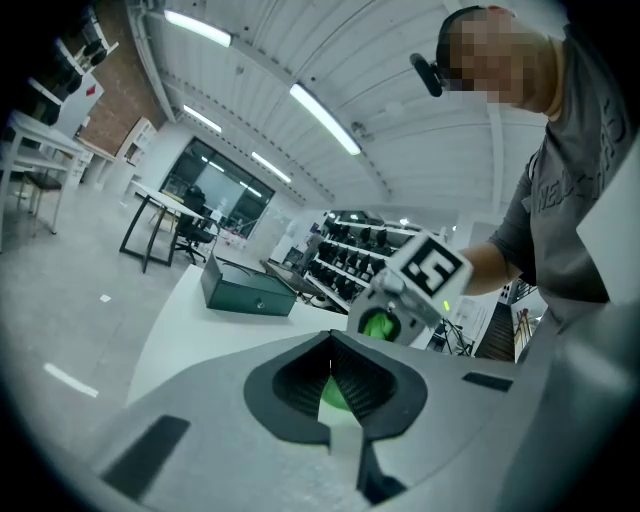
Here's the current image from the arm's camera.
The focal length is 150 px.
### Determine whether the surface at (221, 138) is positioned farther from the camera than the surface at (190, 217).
Yep

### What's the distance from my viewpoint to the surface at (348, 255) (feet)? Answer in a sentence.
I'd say 7.6 feet.

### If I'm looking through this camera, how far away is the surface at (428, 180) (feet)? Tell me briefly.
Estimated at 6.4 feet.

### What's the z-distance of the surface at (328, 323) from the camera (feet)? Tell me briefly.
1.9 feet from the camera.

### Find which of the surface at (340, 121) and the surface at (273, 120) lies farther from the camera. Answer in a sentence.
The surface at (273, 120) is further away.

